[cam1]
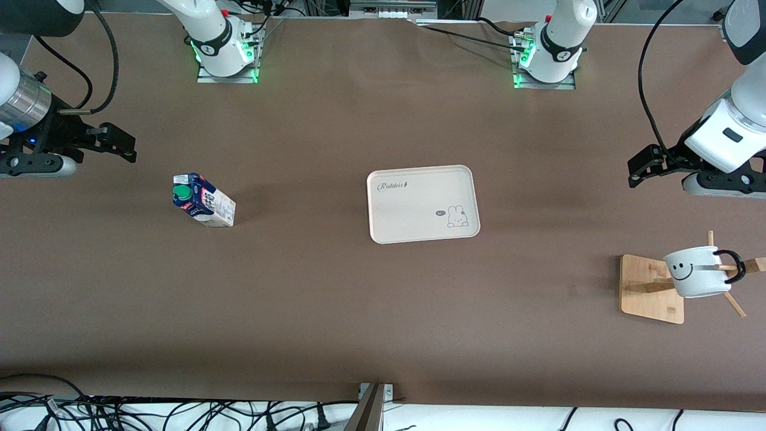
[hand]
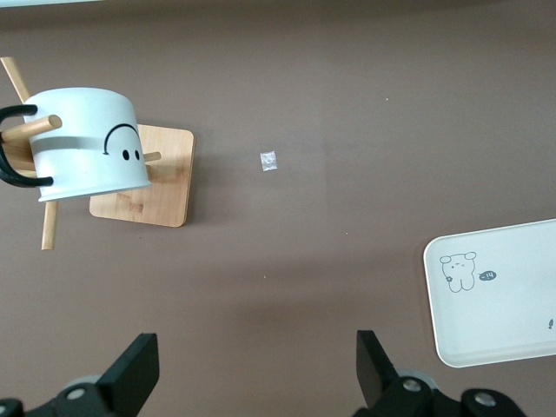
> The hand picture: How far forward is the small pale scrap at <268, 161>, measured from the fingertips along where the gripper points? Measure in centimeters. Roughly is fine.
40 cm
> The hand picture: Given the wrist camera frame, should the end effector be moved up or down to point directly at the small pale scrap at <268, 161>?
Up
